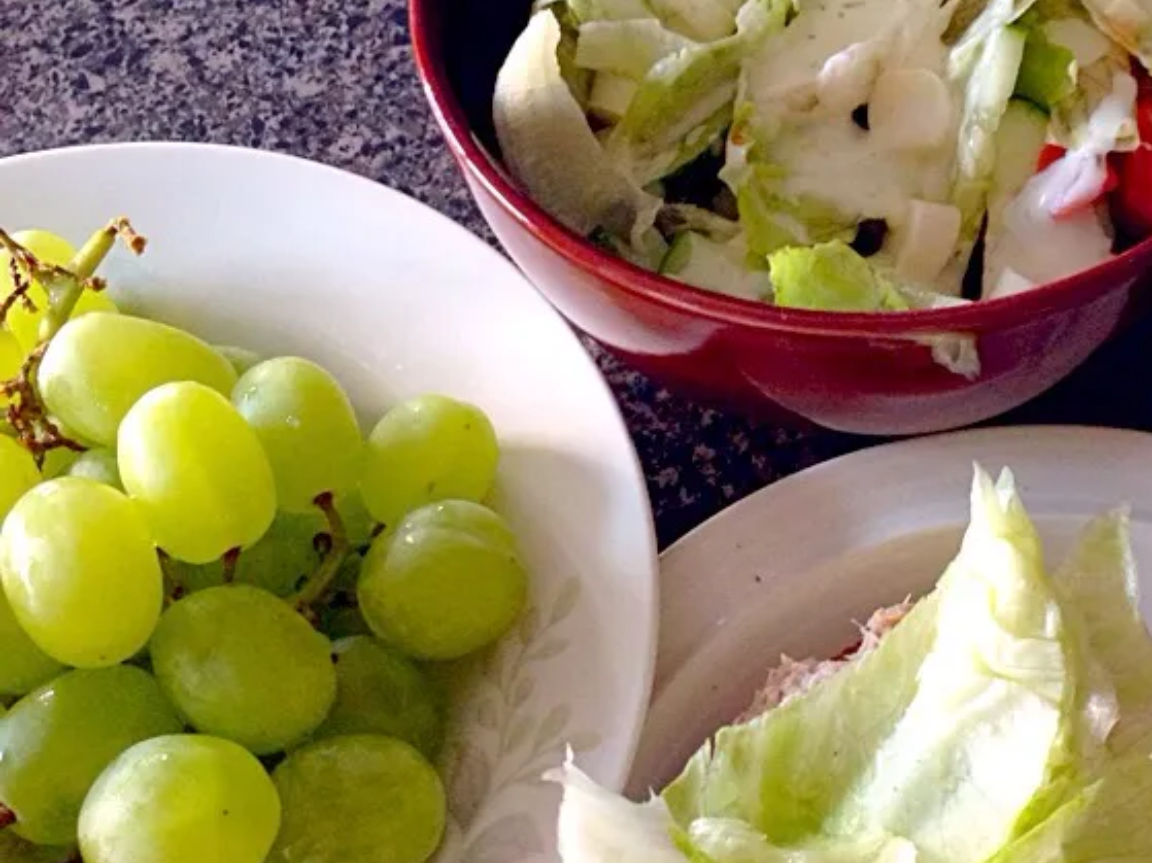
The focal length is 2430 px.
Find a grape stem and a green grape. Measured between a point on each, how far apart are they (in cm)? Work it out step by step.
Grape stem: pixel (326, 561), depth ≈ 37.1 cm
Green grape: pixel (178, 824), depth ≈ 32.4 cm
Difference in the image plane ≈ 3.6 cm
Depth difference = 37.1 − 32.4 = 4.7 cm
Distance = √(difference in the image plane² + depth difference²) = √(3.6² + 4.7²) = 5.9 cm
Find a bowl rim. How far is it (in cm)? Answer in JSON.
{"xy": [878, 322], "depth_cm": 35.0}
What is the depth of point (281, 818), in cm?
34.1
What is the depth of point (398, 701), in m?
0.358
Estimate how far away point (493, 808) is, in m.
0.353
